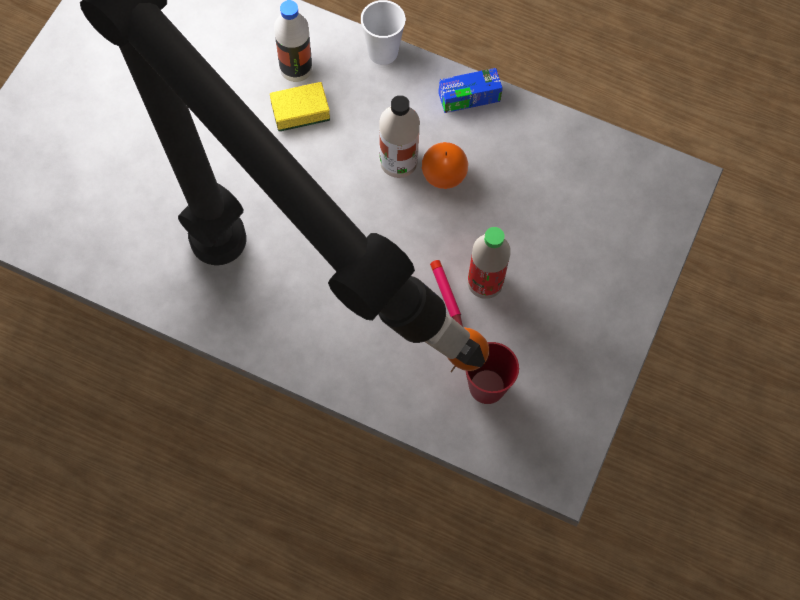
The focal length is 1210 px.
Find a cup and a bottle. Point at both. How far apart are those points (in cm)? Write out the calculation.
Cup: pixel (494, 374), depth ≈ 194.6 cm
Bottle: pixel (293, 43), depth ≈ 204.3 cm
Gap in the image plane ≈ 64.2 cm
Depth gap = 204.3 - 194.6 = 9.7 cm
Straight-line distance = √(gap in the image plane² + depth gap²) = √(64.2² + 9.7²) = 64.9 cm
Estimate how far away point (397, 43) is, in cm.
211.5
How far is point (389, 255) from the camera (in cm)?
142.7
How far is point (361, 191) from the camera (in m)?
2.072
